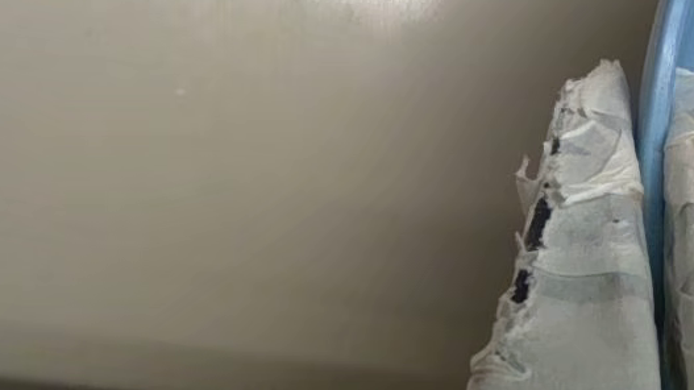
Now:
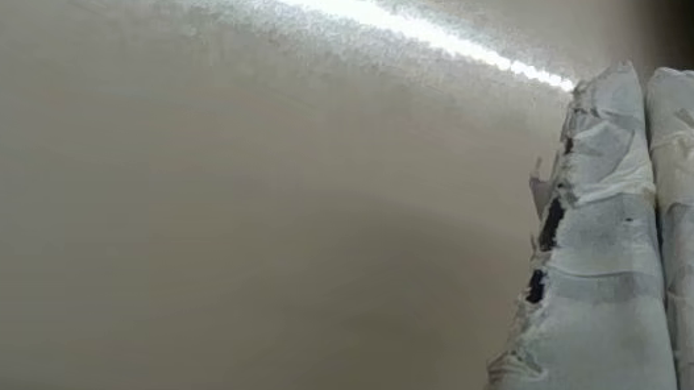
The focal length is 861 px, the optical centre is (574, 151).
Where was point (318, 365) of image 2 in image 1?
[316, 297]
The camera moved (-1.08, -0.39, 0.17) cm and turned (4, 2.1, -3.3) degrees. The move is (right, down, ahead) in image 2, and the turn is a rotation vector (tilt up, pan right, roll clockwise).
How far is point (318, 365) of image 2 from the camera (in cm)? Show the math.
Same point in image 1: (316, 297)
Lens distortion: small
With the camera's turn undone = (316, 297) rotated by (-4, -2.1, 3.3) degrees = (267, 345)
Disparity in x = 267 − 318 = -51 px
Pixels from centre = 267 − 574 = -307 px
Depth = (focal length × move right − pixels from centre × move ahead) / disparity = (861 × (-1.08) − (-307) × 0.17) / (-51) = (-929.88 − (-52.19)) / (-51) = -877.69 / (-51) = 17.2 cm
